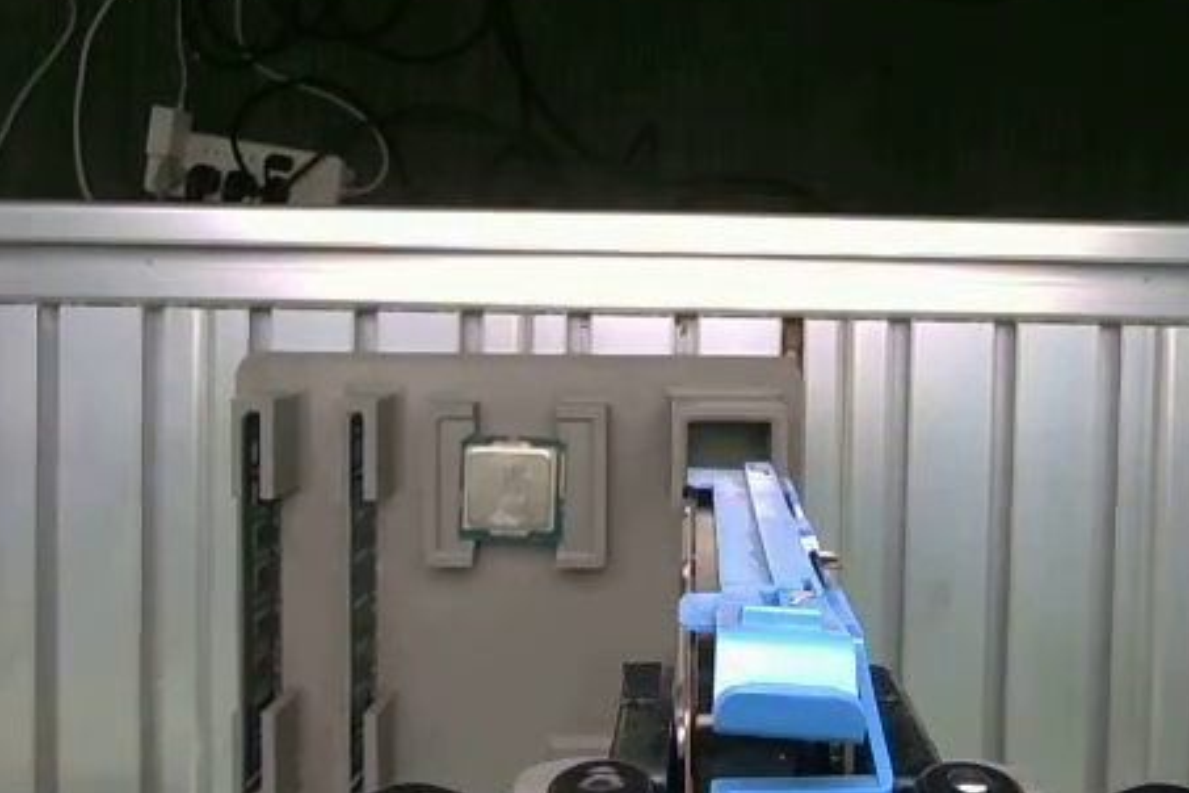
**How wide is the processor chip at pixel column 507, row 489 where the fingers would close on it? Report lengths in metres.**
Something like 0.036 metres.

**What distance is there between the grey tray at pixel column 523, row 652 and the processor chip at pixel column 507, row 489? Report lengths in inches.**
They're about 2.5 inches apart.

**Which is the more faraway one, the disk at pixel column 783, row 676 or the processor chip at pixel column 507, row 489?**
The processor chip is more distant.

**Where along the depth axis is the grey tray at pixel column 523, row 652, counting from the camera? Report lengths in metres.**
Its depth is about 0.378 metres.

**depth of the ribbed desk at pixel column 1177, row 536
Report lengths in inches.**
Close to 15.3 inches.

